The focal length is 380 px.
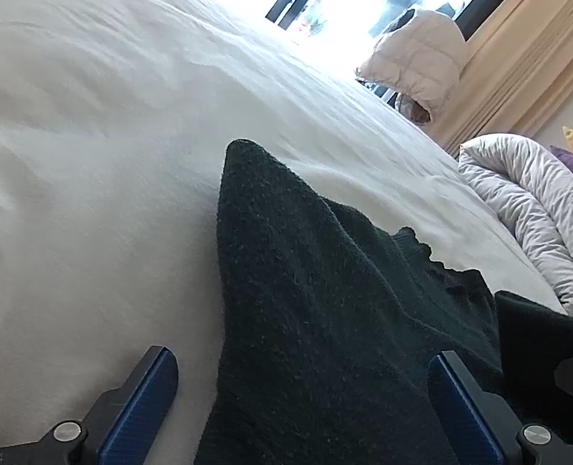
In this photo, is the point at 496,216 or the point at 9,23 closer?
the point at 9,23

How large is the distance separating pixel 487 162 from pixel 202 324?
1370mm

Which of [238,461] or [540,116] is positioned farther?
[540,116]

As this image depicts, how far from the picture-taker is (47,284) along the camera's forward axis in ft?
0.36

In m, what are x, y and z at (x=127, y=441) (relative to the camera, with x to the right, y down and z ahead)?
(-0.039, 0.049, 0.076)

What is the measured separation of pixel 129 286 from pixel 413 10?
225.6 cm

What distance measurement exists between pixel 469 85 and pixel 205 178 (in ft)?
7.67

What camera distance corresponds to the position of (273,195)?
192 millimetres

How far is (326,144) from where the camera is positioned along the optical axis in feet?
1.42

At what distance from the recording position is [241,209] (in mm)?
178

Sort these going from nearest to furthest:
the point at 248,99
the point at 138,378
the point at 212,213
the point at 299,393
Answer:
the point at 138,378 → the point at 299,393 → the point at 212,213 → the point at 248,99

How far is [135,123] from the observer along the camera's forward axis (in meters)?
0.22

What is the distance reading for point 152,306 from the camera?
0.436 ft

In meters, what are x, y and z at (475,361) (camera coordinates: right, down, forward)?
(0.119, 0.081, 0.213)

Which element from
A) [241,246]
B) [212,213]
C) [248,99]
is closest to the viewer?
[241,246]

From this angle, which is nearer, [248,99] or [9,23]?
[9,23]

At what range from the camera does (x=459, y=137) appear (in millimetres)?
2212

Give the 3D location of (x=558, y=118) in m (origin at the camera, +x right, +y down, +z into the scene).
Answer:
(1.909, -0.836, 2.139)

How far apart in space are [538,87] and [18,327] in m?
2.80

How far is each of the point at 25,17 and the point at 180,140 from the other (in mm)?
184

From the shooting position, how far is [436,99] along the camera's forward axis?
1.89 m

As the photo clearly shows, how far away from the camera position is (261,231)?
17.0 cm
